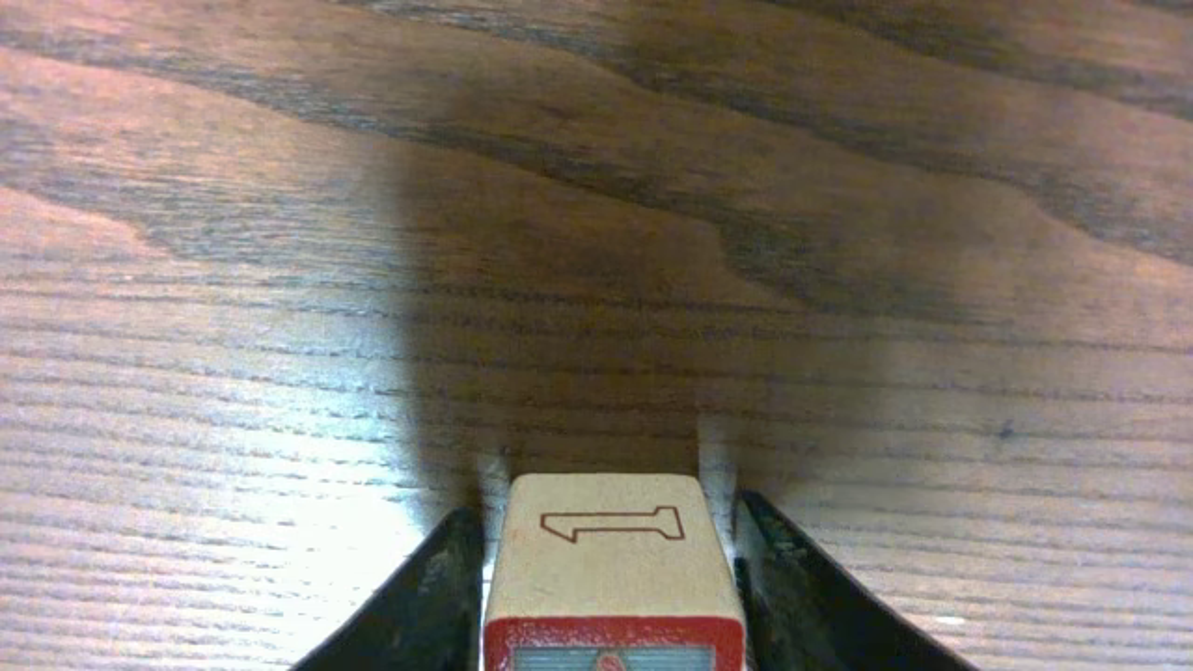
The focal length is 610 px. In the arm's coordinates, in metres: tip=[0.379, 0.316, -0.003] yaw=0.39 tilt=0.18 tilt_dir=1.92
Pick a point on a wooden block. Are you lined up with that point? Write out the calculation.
Wooden block: at (606, 561)
Spot straight below the gripper: (589, 554)
Error right in the picture ~ 0.003 m
Error up in the picture ~ 0.010 m
Picture right, in the arm's axes = (cos(yaw), sin(yaw)) = (cos(0.39), sin(0.39)) = (0.925, 0.380)
Picture up, in the arm's axes = (-sin(yaw), cos(yaw)) = (-0.380, 0.925)
Move = error right * picture right + error up * picture up = 0.003 * (0.925, 0.380) + 0.010 * (-0.380, 0.925) = (-0.001, 0.010) m
New position = tip + move = (0.379, 0.316) + (-0.001, 0.010) = (0.378, 0.326) m
Distance to move = sqrt((-0.001)**2 + 0.010**2) = 0.010 m
Lined up (within 0.02 m)? 0.010 < 0.02, so yes
